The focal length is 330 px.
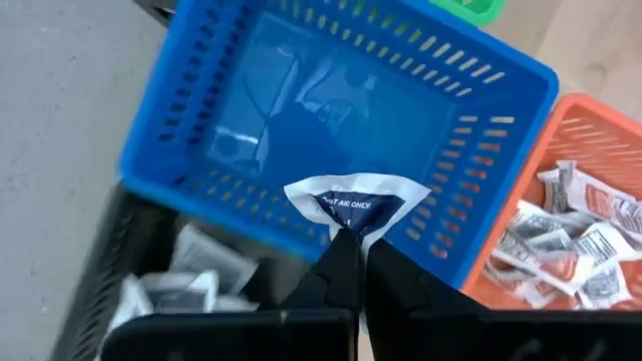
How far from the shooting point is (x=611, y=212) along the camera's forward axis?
191 mm

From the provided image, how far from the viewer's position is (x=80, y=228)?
189mm

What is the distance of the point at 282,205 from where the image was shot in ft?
0.561

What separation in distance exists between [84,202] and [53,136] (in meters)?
0.040

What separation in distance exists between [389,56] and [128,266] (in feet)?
0.561

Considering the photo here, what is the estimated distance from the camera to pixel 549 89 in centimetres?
13.3

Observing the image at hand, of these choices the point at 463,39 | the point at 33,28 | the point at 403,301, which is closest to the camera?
the point at 403,301

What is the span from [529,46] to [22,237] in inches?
12.43

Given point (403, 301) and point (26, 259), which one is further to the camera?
point (26, 259)

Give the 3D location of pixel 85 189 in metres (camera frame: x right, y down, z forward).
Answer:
(-0.137, 0.003, 0.185)

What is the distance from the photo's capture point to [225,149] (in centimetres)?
18.3

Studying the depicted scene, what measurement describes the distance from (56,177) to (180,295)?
0.334 ft

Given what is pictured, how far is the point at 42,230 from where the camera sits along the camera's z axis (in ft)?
0.616

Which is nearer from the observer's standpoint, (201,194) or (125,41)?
(201,194)

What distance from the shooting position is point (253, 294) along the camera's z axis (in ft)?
0.647

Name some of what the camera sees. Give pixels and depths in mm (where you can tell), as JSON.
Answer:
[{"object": "white packet", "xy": [358, 207]}, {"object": "blue bin", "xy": [331, 141], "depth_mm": 186}]

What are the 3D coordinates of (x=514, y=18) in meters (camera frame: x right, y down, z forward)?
(0.109, -0.095, 0.184)

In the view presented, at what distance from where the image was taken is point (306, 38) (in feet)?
0.577
